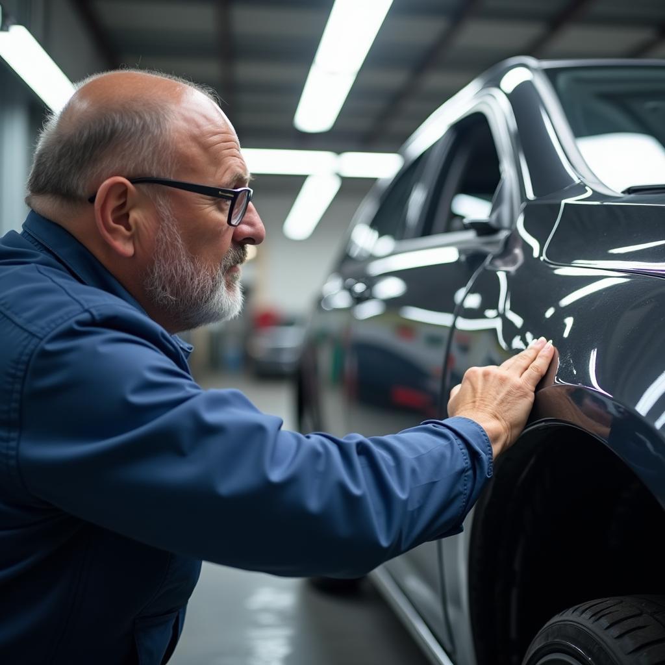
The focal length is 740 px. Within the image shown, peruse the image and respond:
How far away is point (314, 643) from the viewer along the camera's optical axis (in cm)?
236

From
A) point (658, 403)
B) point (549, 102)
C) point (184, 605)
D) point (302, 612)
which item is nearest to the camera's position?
point (658, 403)

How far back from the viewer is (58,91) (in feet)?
15.3

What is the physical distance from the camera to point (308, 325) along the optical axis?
3334 millimetres

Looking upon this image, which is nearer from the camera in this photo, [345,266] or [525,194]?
[525,194]

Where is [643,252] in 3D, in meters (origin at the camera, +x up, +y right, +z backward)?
(0.11, 0.43, -1.02)

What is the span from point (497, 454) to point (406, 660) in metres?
1.40

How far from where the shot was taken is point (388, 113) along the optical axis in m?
10.2

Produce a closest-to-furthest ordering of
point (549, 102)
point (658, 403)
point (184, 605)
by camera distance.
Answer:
1. point (658, 403)
2. point (184, 605)
3. point (549, 102)

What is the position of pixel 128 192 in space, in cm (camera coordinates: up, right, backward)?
(20, -30, -107)

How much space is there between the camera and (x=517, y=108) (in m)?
1.62

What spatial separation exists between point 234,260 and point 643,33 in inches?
299

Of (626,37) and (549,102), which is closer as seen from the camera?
(549,102)

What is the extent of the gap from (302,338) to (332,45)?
11.8ft

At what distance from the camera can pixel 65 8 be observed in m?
6.03

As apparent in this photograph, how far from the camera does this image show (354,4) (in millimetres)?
5219

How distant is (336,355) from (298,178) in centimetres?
1199

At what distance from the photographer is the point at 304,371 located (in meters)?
3.33

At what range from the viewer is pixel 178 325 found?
1286 mm

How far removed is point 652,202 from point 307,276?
15.5 m

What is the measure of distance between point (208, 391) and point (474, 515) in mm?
615

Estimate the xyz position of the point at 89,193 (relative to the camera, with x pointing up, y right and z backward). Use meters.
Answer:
(0.20, -0.35, -1.07)

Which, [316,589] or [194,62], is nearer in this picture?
[316,589]
